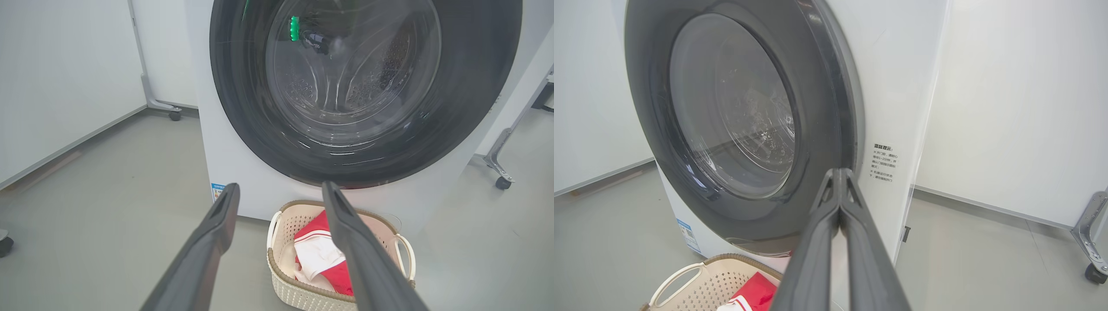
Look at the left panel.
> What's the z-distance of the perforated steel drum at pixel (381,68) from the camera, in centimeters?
37.9 centimeters
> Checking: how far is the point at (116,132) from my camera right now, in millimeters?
932 millimeters
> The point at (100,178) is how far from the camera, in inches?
26.5 inches
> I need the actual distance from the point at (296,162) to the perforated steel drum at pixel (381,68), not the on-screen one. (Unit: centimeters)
23.8 centimeters
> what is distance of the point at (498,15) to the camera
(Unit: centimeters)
26.2 centimeters
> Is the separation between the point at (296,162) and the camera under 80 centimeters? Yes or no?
Yes
